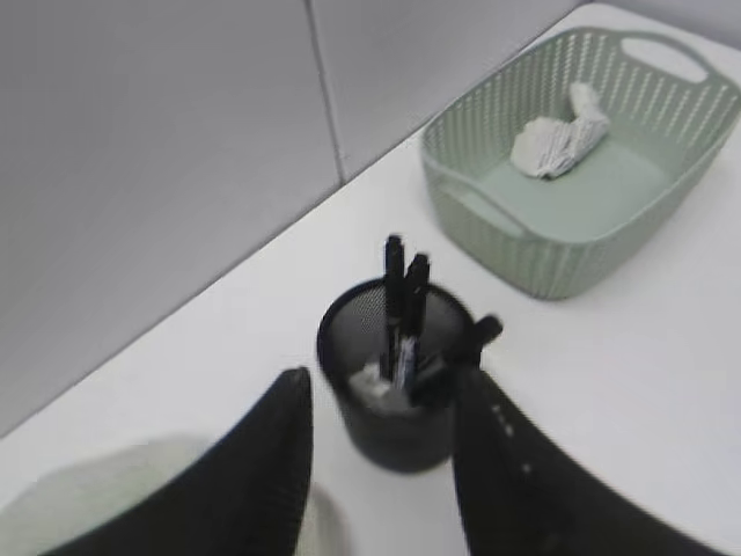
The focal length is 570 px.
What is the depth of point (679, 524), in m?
0.311
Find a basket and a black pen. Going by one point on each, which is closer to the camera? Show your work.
Basket: at (626, 174), depth ≈ 46.0 cm
Black pen: at (418, 277), depth ≈ 27.7 cm
Compare the depths: 27.7 < 46.0
Closer to the camera: black pen
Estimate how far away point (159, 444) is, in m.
0.309
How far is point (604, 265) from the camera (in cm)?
36.7
